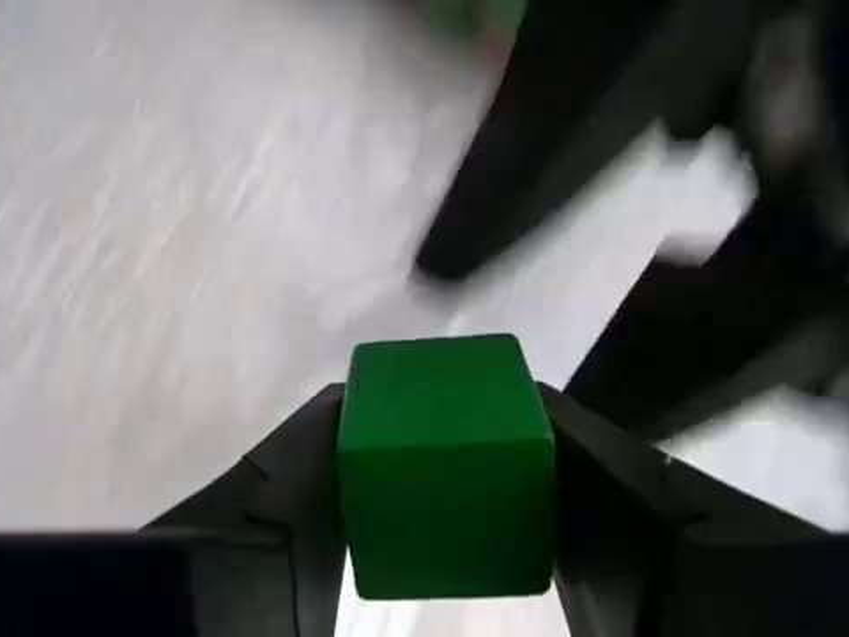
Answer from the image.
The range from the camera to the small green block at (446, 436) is 79 mm.
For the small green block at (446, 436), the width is 30 mm.
